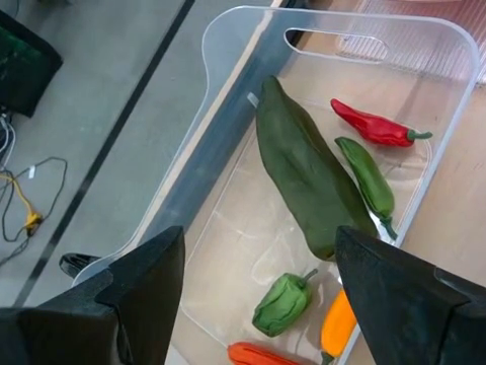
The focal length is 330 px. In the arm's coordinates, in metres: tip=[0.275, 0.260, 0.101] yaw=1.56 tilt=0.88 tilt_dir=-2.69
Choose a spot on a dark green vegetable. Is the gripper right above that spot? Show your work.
Dark green vegetable: pixel (304, 168)
Spot straight below the gripper: (332, 280)
Gap right in the picture ≈ 0.000 m
Gap up in the picture ≈ 0.058 m
Picture right, in the arm's axes = (cos(yaw), sin(yaw)) = (cos(1.56), sin(1.56)) = (0.011, 1.000)
Picture up, in the arm's axes = (-sin(yaw), cos(yaw)) = (-1.000, 0.011)
Move = gap right × picture right + gap up × picture up = 0.000 × (0.011, 1.000) + 0.058 × (-1.000, 0.011) = (-0.058, 0.001) m
New position = tip + move = (0.275, 0.260) + (-0.058, 0.001) = (0.217, 0.261) m
Distance to move = √((-0.058)² + 0.001²) = 0.058 m
Lined up (within 0.02 m)? 0.058 ≥ 0.02, so no
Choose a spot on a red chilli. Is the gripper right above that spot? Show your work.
Red chilli: pixel (381, 131)
Spot straight below the gripper: (332, 280)
Gap right in the picture ≈ 0.043 m
Gap up in the picture ≈ 0.082 m
Picture right, in the arm's axes = (cos(yaw), sin(yaw)) = (cos(1.56), sin(1.56)) = (0.011, 1.000)
Picture up, in the arm's axes = (-sin(yaw), cos(yaw)) = (-1.000, 0.011)
Move = gap right × picture right + gap up × picture up = 0.043 × (0.011, 1.000) + 0.082 × (-1.000, 0.011) = (-0.082, 0.044) m
New position = tip + move = (0.275, 0.260) + (-0.082, 0.044) = (0.193, 0.304) m
Distance to move = √((-0.082)² + 0.044²) = 0.093 m
Lined up (within 0.02 m)? 0.093 ≥ 0.02, so no
